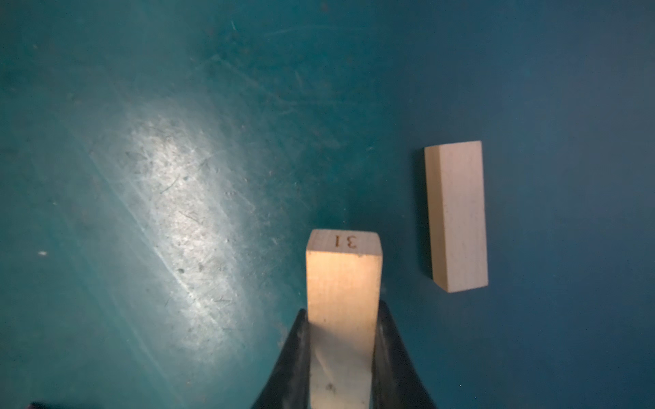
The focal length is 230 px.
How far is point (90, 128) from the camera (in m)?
0.112
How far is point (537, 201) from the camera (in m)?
0.145
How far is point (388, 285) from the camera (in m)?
0.136
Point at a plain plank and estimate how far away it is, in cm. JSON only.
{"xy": [344, 253], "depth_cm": 7.6}
